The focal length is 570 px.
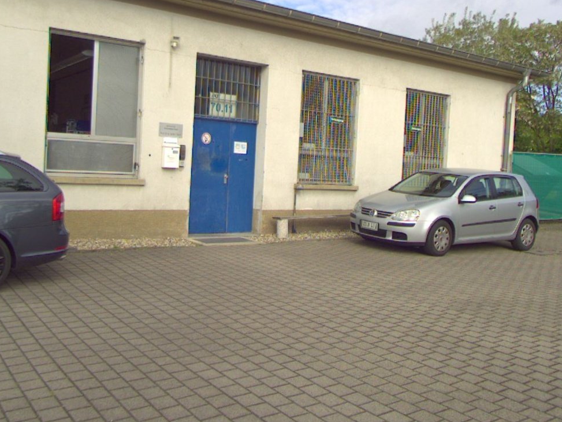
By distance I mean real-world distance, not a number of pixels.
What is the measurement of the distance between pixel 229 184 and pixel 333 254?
296 cm

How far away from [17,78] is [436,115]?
10.1 metres

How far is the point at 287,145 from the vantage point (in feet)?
37.7

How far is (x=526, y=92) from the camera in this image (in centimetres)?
4330

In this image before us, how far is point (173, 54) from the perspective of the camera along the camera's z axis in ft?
31.9

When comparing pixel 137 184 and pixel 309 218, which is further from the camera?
pixel 309 218

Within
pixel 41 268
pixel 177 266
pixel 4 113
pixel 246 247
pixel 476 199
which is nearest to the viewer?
pixel 41 268

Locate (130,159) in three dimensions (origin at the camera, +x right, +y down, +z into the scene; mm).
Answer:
(-2560, -839, 9472)

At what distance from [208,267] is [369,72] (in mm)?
7014

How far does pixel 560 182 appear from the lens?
17448mm

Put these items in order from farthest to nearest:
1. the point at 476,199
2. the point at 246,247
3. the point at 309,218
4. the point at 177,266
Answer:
the point at 309,218 → the point at 476,199 → the point at 246,247 → the point at 177,266

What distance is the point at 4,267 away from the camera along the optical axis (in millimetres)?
6488

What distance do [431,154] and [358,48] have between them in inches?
135

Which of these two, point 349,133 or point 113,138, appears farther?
point 349,133

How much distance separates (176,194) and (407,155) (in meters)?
6.27

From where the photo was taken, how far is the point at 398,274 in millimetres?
7604

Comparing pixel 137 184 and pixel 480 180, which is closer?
pixel 137 184

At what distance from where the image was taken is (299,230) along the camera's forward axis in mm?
11562

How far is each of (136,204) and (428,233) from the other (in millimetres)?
4997

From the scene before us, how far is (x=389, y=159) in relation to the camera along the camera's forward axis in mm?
13333

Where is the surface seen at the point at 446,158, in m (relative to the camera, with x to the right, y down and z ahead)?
(4.12, -1.28, 14.64)

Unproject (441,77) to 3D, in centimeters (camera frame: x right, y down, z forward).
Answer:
(393, -317, 1423)

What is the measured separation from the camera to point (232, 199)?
440 inches
